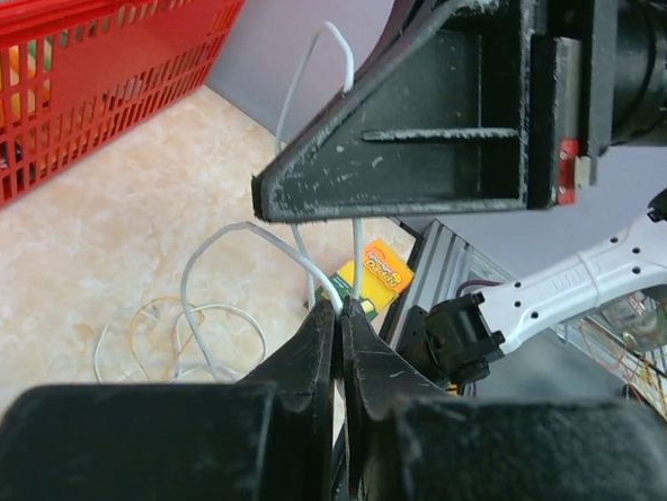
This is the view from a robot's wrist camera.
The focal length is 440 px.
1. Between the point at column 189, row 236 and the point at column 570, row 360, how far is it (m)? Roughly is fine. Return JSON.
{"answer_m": 0.66}
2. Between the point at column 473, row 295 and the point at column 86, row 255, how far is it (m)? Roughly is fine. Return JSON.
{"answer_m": 0.41}
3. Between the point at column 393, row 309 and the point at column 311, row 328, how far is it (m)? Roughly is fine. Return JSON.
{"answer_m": 0.53}
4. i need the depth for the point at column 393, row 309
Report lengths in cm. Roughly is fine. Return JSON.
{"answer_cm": 63}
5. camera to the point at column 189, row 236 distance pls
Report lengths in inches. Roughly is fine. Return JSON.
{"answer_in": 21}
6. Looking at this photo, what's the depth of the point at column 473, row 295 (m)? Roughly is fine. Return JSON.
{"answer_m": 0.47}
